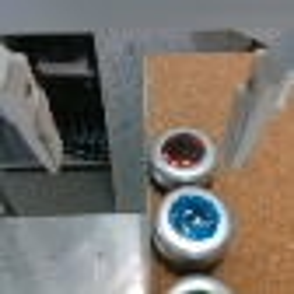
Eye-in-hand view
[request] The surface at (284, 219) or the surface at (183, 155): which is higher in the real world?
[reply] surface at (183, 155)
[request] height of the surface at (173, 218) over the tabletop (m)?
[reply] 0.043
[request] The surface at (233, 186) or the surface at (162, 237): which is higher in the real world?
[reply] surface at (162, 237)
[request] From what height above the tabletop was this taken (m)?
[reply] 0.316
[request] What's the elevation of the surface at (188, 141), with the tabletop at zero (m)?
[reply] 0.041
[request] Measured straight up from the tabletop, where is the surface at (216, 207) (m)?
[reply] 0.040
